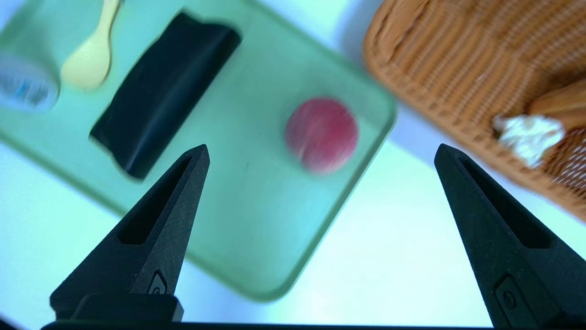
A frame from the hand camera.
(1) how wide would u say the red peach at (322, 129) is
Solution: 6.2 cm wide.
